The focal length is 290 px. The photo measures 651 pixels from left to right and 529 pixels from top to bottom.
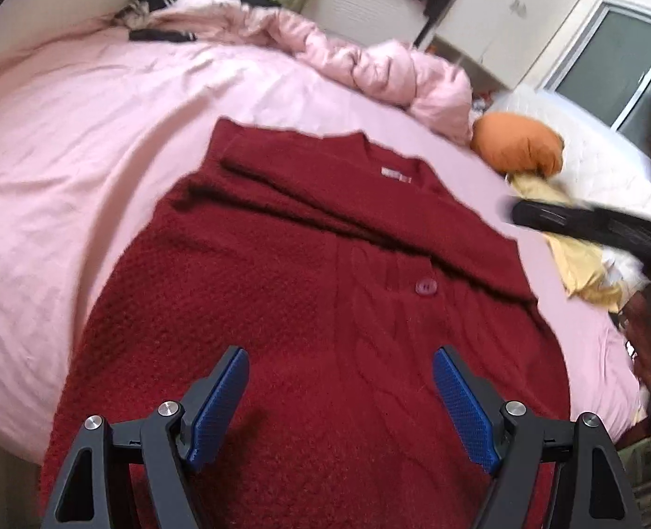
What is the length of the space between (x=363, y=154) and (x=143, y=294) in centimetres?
39.2

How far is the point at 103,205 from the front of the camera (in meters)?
0.189

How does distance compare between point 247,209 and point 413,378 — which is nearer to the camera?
point 413,378

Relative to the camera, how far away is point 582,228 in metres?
0.109

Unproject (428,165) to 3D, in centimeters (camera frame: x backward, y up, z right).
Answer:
(-51.5, 19.4, 19.8)

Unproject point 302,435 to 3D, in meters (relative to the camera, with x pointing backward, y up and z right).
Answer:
(-0.146, -0.098, -0.014)

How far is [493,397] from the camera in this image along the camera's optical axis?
72 millimetres

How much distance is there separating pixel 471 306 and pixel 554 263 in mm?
551

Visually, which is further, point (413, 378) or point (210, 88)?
point (210, 88)

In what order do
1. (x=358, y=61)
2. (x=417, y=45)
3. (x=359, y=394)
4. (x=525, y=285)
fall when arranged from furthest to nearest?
(x=417, y=45), (x=358, y=61), (x=525, y=285), (x=359, y=394)

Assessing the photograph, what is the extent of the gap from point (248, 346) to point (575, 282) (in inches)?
31.00

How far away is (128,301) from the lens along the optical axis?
15.4 cm

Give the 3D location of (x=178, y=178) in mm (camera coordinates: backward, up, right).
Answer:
(-261, 90, -152)

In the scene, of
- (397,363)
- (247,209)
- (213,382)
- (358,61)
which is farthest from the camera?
(358,61)

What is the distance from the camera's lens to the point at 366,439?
15.3cm

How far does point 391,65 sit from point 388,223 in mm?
751

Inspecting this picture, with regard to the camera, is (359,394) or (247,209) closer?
(359,394)

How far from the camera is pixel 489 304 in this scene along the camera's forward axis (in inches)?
13.03

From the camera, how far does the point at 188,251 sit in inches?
8.08

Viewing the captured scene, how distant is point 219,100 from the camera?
41.6cm

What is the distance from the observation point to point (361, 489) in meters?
0.125

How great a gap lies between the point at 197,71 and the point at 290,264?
20.80 inches

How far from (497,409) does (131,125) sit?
1.429 feet
